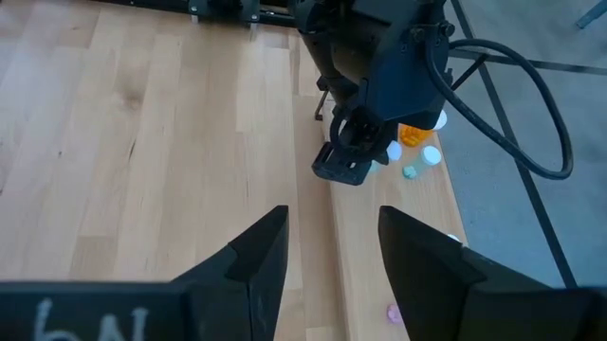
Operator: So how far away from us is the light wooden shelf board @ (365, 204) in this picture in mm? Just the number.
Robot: 430
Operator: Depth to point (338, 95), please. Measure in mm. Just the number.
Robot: 294
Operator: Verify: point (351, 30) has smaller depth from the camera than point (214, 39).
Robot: Yes
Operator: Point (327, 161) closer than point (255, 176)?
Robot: Yes
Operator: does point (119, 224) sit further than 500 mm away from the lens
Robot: No
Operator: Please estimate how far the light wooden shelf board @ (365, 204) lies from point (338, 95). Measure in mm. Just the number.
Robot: 191
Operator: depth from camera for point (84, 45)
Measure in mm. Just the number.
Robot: 489
